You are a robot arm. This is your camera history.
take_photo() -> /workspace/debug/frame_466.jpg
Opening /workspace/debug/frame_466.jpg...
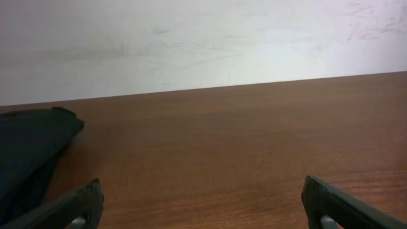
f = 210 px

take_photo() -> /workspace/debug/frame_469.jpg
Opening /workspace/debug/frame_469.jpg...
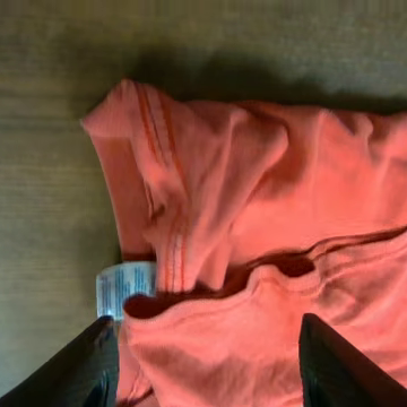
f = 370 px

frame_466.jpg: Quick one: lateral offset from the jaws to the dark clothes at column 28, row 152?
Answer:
left 0.223 m
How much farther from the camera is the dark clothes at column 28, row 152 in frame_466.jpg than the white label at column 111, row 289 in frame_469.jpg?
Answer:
0.098 m
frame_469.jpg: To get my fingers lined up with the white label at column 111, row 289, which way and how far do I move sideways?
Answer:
left 0.044 m
